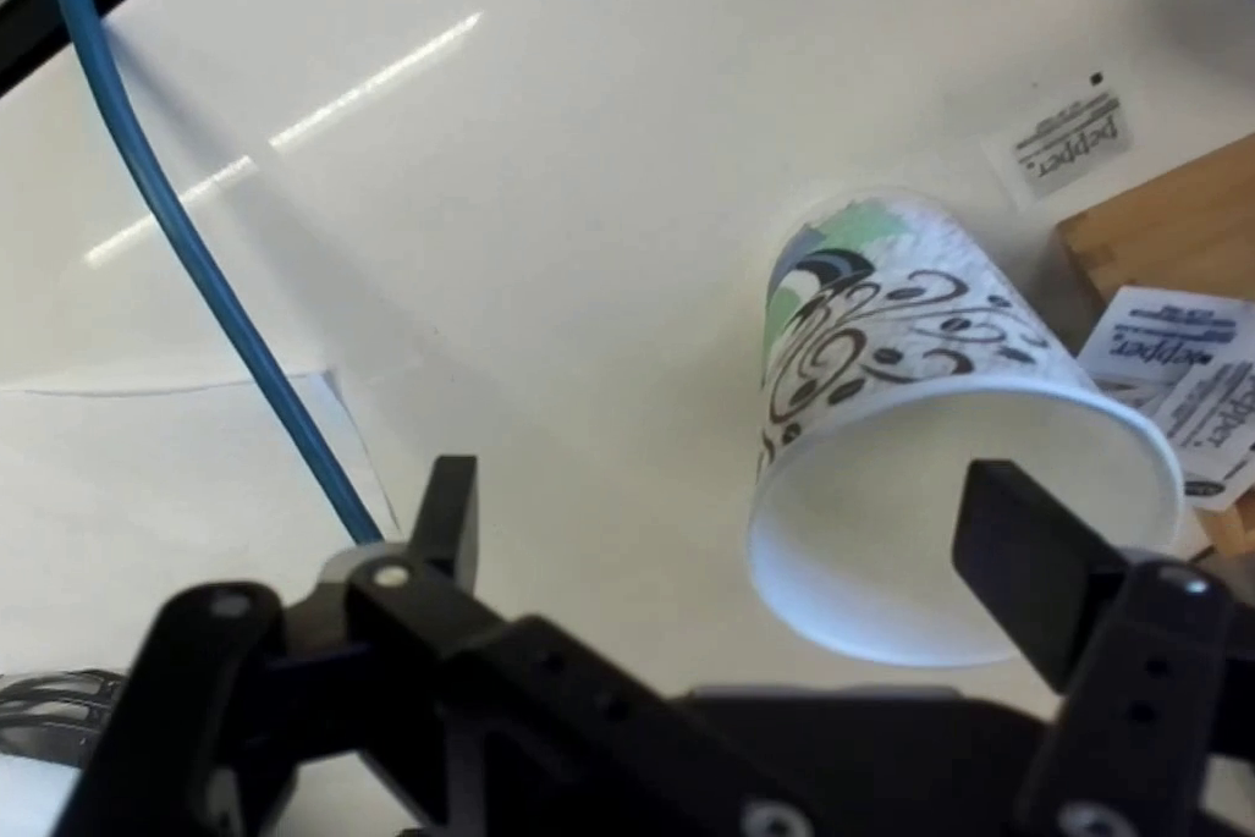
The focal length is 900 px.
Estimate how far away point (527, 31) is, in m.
0.25
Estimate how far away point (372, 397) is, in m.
0.34
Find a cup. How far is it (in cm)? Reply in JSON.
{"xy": [924, 380], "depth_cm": 17.6}
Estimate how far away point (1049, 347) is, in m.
0.19
